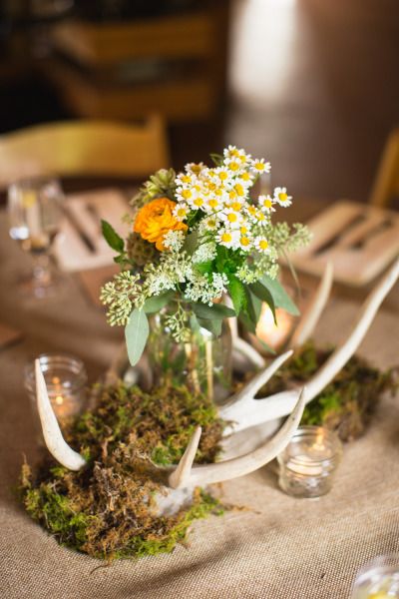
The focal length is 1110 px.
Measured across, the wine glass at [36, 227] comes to 7.1 cm.
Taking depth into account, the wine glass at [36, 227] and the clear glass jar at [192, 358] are 49.1 cm apart.
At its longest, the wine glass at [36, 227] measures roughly 17.7 cm.
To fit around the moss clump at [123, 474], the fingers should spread 20.8 cm.
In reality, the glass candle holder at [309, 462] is 5.9 cm wide.
